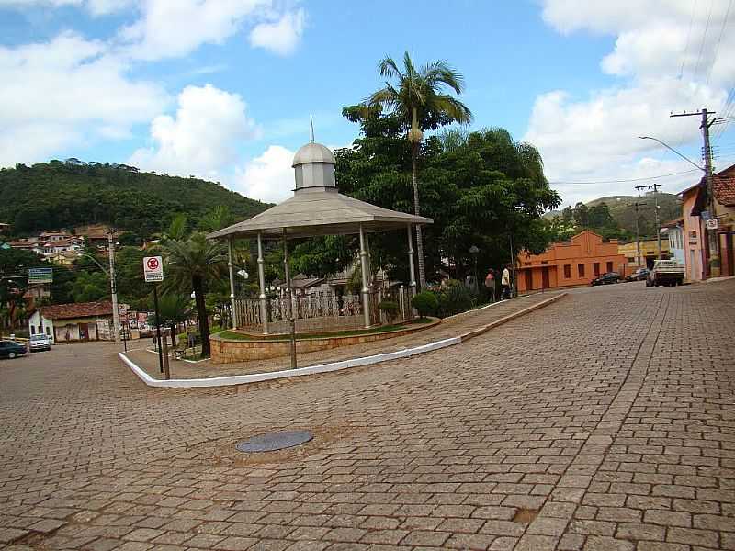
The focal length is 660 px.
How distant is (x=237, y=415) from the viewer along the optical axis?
31.5 ft

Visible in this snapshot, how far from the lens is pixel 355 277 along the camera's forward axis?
2755cm

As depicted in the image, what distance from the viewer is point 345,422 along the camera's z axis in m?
8.09

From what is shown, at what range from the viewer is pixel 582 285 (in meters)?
69.8

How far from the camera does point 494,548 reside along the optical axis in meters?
3.94

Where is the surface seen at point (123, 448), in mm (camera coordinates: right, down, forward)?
(-3068, 2178, 8297)

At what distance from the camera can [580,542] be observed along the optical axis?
12.7ft

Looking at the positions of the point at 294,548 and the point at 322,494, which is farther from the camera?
the point at 322,494

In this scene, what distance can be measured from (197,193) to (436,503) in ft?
253

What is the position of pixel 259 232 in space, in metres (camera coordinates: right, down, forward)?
(-2.93, -1.16, 17.88)

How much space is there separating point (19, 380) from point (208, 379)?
13349 mm

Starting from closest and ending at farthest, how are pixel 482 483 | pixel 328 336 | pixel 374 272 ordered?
pixel 482 483, pixel 328 336, pixel 374 272

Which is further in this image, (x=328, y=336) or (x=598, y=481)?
(x=328, y=336)

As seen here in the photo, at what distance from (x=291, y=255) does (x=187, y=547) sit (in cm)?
2686

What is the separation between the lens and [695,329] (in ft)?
43.1

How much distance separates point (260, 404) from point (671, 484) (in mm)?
6845

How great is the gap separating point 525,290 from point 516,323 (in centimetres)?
5077

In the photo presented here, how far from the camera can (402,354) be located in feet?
43.0

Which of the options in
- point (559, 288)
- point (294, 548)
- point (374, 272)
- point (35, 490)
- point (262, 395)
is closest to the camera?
point (294, 548)

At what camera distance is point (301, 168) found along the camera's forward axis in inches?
809

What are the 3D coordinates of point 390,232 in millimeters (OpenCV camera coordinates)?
(989, -1804, 27859)

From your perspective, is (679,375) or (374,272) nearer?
(679,375)

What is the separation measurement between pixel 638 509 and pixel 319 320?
1370 cm
